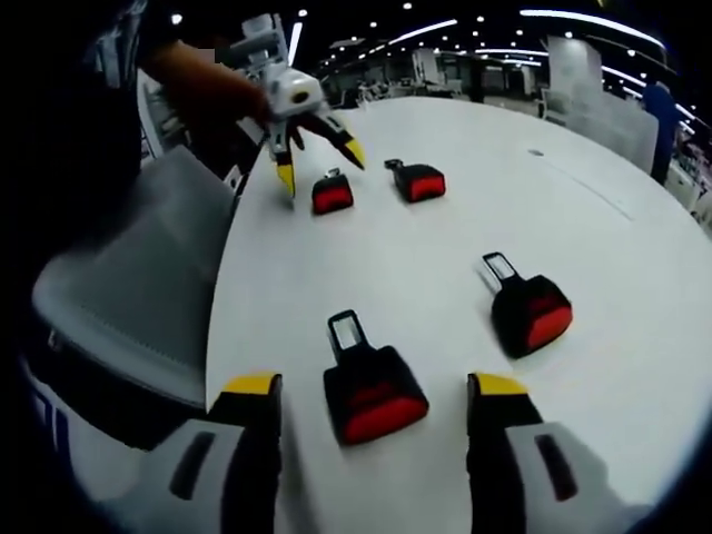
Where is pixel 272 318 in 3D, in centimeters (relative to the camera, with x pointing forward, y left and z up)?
(19.0, 7.9, -4.1)

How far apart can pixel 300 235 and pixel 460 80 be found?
603.8cm

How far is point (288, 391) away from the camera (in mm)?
142

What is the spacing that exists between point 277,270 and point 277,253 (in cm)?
3.1

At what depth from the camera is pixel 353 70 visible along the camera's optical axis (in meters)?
4.297

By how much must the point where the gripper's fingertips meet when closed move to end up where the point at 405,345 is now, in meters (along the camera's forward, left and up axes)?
(0.026, -0.025, 0.012)

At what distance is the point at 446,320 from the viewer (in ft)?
0.515

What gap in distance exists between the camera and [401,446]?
0.346 ft

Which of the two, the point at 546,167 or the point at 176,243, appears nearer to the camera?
the point at 176,243

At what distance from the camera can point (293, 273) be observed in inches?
8.84

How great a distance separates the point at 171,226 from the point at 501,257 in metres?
0.376

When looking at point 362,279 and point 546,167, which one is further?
point 546,167

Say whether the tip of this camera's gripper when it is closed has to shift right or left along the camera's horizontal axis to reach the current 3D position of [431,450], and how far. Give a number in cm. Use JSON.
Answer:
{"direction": "right", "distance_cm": 3.5}

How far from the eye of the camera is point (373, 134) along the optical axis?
1.864 feet

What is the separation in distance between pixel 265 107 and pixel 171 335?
0.328 metres

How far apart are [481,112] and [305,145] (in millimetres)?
684

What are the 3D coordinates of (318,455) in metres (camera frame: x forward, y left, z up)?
(0.108, 0.027, -0.112)

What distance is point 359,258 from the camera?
0.220m

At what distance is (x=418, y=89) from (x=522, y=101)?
2.439 metres

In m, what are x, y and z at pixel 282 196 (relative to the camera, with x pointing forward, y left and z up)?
(0.369, 0.138, 0.128)

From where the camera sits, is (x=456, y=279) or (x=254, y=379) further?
(x=456, y=279)

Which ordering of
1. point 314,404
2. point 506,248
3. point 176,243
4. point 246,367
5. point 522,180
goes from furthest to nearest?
point 522,180, point 176,243, point 506,248, point 246,367, point 314,404

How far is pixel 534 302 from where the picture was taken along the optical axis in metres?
0.113

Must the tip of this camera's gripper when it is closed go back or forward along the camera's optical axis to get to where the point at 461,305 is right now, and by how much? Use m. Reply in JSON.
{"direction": "forward", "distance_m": 0.037}

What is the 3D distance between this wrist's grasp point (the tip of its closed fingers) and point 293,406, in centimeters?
5.9

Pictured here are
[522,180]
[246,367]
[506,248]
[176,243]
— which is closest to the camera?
[246,367]

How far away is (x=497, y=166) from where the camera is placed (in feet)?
1.025
